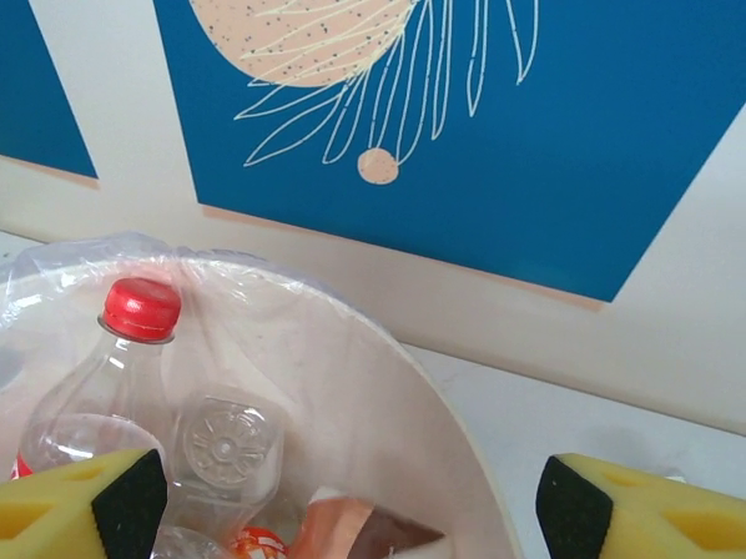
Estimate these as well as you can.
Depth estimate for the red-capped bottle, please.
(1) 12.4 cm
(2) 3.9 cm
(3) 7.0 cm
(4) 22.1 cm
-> 4
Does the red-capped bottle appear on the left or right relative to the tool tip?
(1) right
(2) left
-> 2
